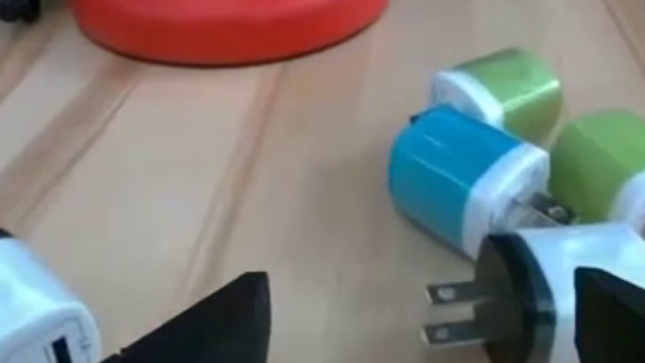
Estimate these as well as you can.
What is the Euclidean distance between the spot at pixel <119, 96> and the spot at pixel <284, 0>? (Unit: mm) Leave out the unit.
73

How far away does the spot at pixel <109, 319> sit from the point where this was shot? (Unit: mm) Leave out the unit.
163

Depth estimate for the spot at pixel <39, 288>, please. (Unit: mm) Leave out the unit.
135

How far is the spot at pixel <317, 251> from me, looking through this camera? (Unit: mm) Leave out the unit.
178

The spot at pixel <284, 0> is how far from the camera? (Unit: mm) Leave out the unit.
254

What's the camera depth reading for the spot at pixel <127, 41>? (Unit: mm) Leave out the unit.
264

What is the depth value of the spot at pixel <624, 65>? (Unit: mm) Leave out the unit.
252

